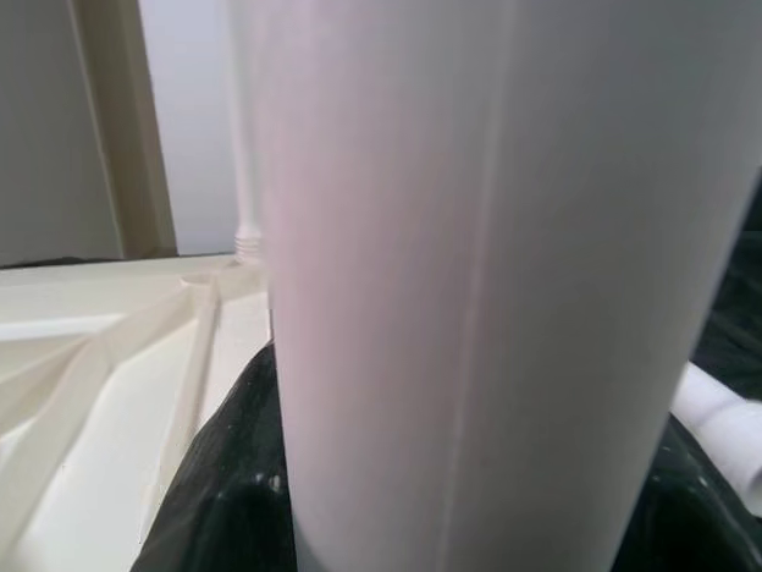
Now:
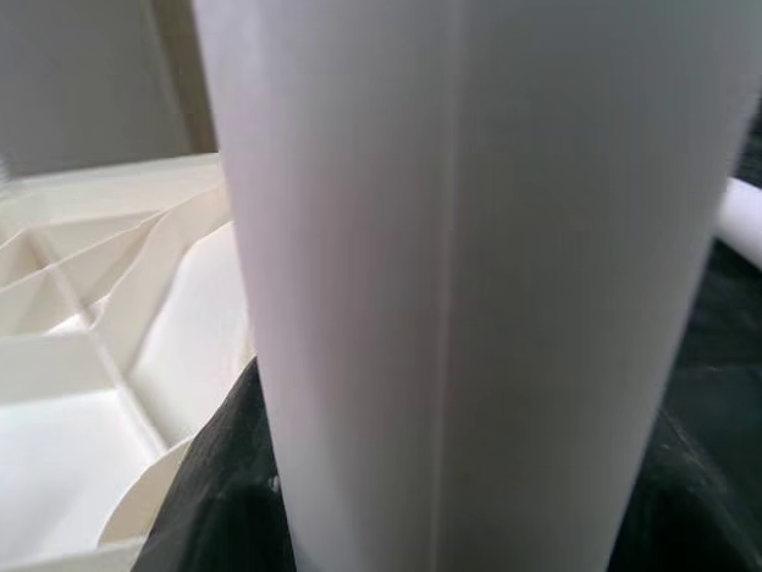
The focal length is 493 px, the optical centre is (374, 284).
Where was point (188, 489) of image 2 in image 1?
on the gripper
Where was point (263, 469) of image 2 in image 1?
on the gripper
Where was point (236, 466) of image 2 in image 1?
on the gripper
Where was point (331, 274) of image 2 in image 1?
out of view
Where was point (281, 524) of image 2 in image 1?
on the gripper
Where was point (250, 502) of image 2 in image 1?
on the gripper
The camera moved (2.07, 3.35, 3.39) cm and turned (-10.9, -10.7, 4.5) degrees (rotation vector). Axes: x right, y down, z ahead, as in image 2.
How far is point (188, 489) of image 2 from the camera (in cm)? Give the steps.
Match in image 1: it moves with the camera, so can't triangulate
Estimated depth ≈ 5.9 cm
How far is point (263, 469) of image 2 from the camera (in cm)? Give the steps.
Match in image 1: it moves with the camera, so can't triangulate
Estimated depth ≈ 6.0 cm
